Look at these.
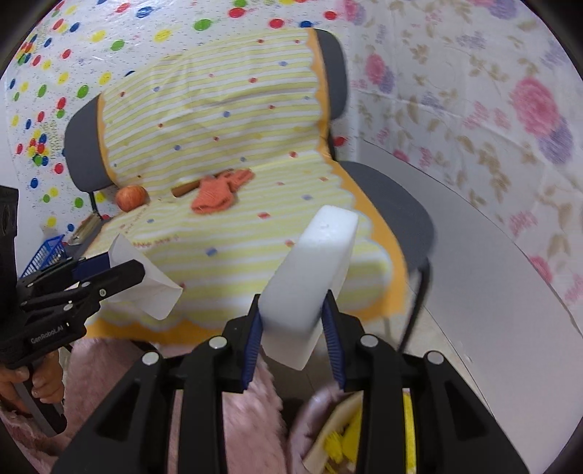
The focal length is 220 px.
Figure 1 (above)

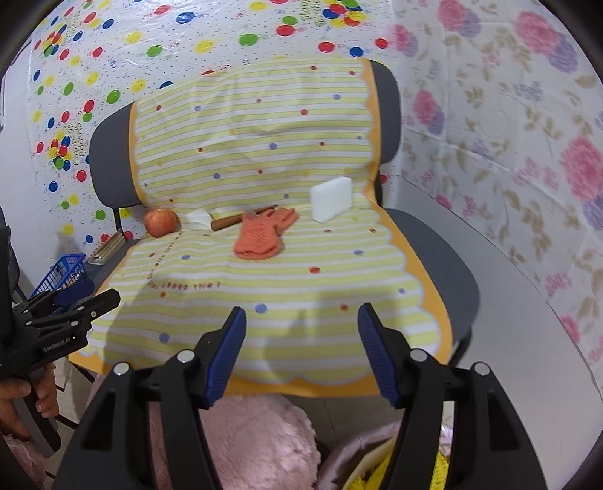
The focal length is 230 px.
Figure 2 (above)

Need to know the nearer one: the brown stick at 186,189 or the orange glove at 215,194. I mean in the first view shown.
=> orange glove
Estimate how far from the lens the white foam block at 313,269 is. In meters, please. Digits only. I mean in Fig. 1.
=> 0.125
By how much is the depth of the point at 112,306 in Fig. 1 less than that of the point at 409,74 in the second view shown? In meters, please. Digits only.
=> 0.283
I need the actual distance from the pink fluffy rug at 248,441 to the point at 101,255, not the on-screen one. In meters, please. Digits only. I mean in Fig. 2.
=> 0.517
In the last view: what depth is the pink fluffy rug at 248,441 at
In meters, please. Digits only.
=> 0.179
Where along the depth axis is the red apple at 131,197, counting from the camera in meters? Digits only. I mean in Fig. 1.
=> 0.447
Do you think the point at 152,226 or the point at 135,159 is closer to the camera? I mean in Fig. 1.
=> point at 152,226
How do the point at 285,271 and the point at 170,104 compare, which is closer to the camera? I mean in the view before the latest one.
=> point at 285,271
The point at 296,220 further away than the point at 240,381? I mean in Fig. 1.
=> yes
